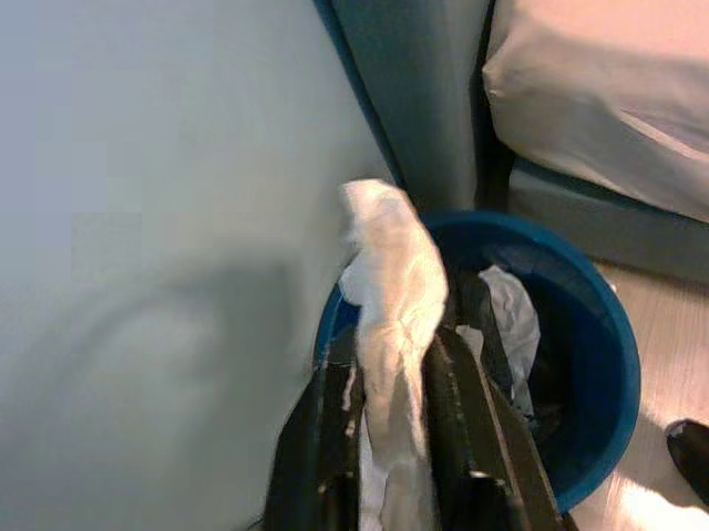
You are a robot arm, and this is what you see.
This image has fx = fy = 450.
Prompt: How far is the crumpled white tissue @ (389, 260) from me, looking through this camera? Report lengths in metres. Leave out the unit.
Response: 0.091

Prompt: how far away is the surface at (514, 73) from the camera in this shot
Report lengths in metres. Leave out the unit.
Response: 0.350

Prompt: What's the depth of the surface at (346, 84) in this frame? Report lengths in metres. Leave out the unit.
Response: 0.359

Prompt: Please give distance of the crumpled white tissue @ (389, 260) from the surface at (346, 84). Report lengths in metres. Leave out the unit.
Response: 0.304

Prompt: For the surface at (510, 137) and the surface at (104, 328), how much farther from the camera is the first? Report lengths in metres. Leave out the unit.
Response: 0.209

Prompt: Compared to the surface at (399, 419), how much farther from the lens is the surface at (289, 288)? Report lengths in metres. Leave out the unit.
Response: 0.297

